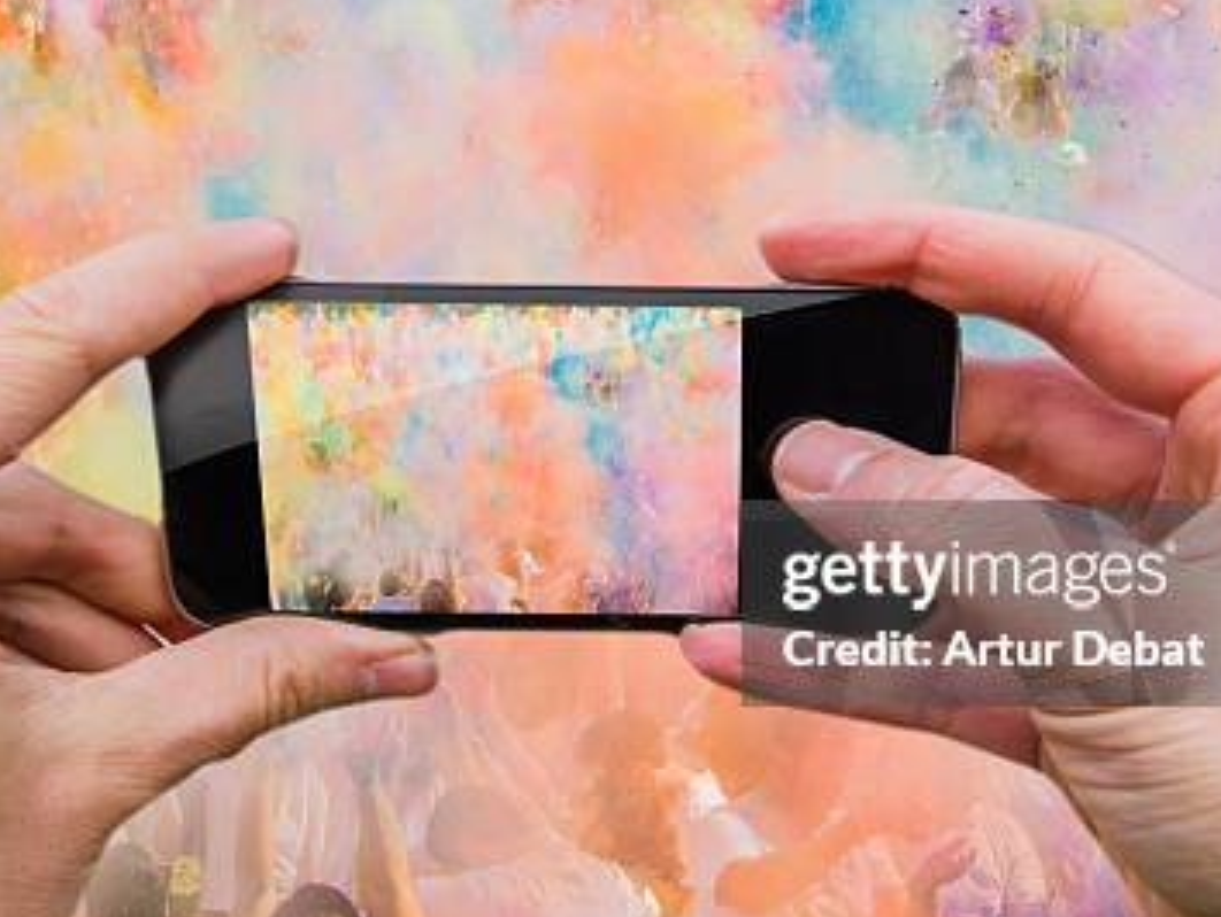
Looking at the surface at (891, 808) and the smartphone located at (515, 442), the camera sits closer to the smartphone located at (515, 442).
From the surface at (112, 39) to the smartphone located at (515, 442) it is 147 mm.
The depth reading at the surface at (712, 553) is 453 mm.
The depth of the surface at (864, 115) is 552 mm.
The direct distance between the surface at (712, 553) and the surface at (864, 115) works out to 129 mm.
